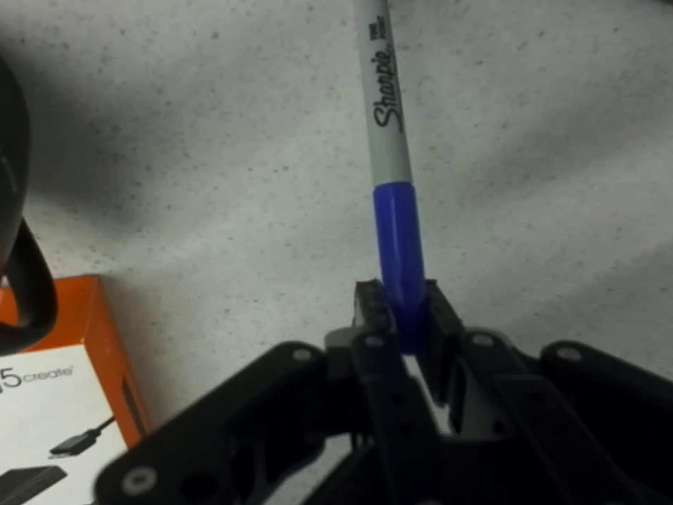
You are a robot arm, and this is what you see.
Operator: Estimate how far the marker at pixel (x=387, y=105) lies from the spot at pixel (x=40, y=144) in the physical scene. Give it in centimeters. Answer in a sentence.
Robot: The marker at pixel (x=387, y=105) lies at a distance from the spot at pixel (x=40, y=144) of about 13.0 cm.
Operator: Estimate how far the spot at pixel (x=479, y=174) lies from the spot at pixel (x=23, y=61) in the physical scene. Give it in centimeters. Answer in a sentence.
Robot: The spot at pixel (x=479, y=174) lies at a distance from the spot at pixel (x=23, y=61) of about 19.2 cm.
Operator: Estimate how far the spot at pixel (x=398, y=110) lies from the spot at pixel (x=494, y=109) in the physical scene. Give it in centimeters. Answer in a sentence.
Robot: The spot at pixel (x=398, y=110) lies at a distance from the spot at pixel (x=494, y=109) of about 8.1 cm.
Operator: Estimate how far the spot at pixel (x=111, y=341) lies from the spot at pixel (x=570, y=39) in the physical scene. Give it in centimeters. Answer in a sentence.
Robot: The spot at pixel (x=111, y=341) lies at a distance from the spot at pixel (x=570, y=39) of about 23.8 cm.
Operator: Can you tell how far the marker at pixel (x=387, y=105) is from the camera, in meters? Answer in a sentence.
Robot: The estimated depth of the marker at pixel (x=387, y=105) from the camera is 0.162 m.
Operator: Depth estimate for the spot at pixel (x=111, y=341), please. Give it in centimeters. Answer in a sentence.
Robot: From where the picture was taken, the spot at pixel (x=111, y=341) is about 23.4 cm away.
